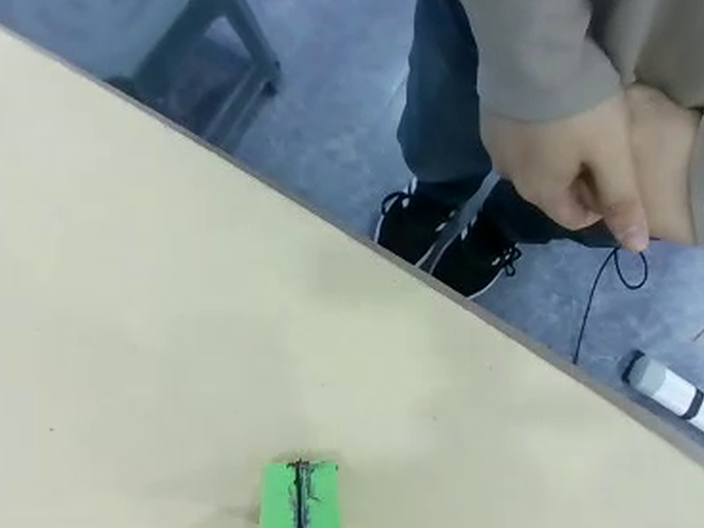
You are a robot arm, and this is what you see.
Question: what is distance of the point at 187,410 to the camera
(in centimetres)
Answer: About 16 centimetres from the camera.

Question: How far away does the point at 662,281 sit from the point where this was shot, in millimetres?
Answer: The point at 662,281 sits about 1214 millimetres away.

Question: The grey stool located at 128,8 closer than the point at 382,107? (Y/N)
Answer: Y

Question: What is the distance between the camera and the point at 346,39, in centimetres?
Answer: Somewhere near 127 centimetres.

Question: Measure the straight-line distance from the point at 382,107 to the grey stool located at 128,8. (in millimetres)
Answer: approx 559 millimetres

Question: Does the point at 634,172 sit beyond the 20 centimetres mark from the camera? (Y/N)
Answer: Y

